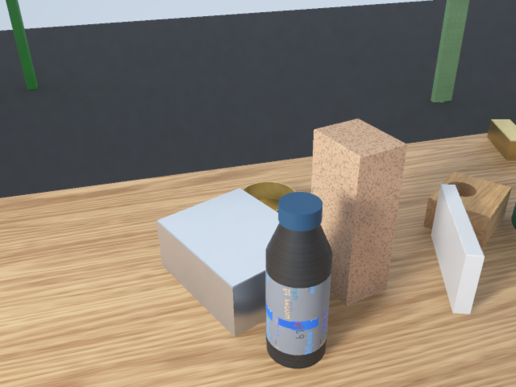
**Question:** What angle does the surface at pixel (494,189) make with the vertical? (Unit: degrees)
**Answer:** approximately 90 deg

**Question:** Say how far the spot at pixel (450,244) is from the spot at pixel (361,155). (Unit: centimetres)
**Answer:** approximately 14.6 cm

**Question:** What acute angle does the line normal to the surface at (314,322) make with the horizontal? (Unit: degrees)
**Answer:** approximately 0 deg

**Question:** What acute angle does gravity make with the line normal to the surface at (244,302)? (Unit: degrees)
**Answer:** approximately 90 deg

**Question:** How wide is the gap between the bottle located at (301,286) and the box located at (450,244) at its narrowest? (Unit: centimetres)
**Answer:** approximately 11.7 cm

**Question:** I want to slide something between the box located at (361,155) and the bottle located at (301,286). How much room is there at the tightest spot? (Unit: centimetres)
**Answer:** approximately 4.0 cm

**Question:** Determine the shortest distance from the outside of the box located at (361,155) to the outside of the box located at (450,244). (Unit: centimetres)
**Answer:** approximately 5.4 cm

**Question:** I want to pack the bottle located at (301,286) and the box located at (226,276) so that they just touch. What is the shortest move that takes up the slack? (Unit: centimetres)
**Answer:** approximately 1.3 cm

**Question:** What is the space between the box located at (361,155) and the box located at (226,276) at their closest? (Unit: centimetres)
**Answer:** approximately 0.6 cm

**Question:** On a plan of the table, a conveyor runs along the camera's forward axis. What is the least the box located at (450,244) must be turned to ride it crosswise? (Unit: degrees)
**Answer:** approximately 83 deg

